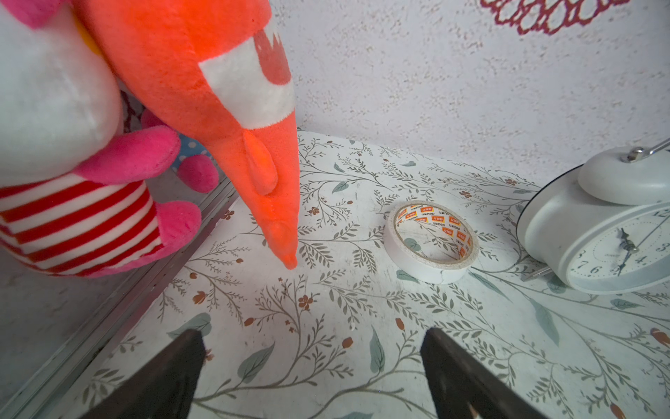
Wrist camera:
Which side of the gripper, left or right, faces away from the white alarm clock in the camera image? Left
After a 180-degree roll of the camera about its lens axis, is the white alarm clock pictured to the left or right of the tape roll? Left
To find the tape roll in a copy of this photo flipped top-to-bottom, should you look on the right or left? Right
